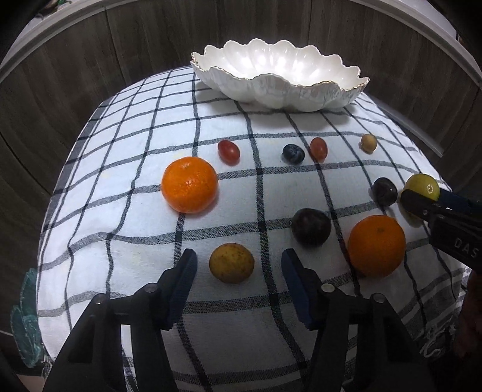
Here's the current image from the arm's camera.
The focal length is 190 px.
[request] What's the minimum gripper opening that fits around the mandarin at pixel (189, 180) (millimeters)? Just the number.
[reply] 42
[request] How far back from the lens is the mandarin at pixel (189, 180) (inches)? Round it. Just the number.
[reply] 5
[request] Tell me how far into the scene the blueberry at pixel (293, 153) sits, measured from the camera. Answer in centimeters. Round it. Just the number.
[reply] 16
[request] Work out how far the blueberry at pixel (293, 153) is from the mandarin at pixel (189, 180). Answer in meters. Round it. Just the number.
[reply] 0.10
